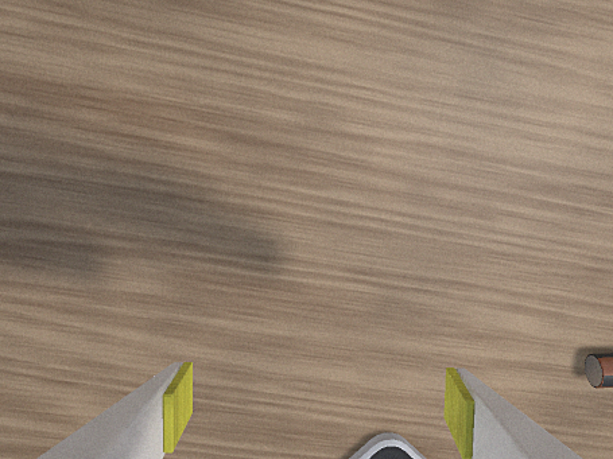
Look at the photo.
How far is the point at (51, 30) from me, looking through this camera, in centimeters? 20.2 cm
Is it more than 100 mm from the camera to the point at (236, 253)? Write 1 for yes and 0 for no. 1
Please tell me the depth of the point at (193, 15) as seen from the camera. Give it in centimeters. 20.5 cm
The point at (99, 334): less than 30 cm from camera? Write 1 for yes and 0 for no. 1
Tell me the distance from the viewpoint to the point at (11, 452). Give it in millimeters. 244 mm
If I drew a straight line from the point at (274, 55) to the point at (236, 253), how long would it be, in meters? 0.077 m
